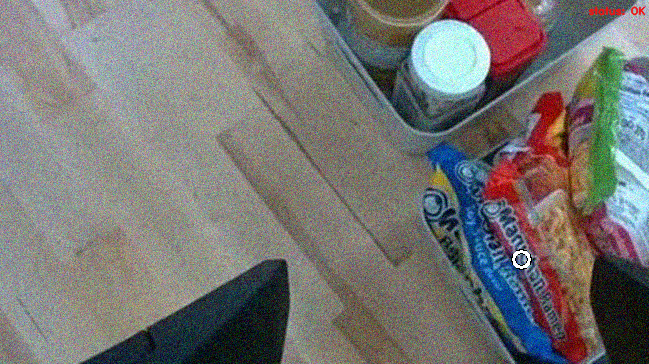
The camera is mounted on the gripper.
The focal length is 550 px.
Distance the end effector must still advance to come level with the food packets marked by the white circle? approximately 16.6 cm
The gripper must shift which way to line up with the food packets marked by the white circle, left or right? right
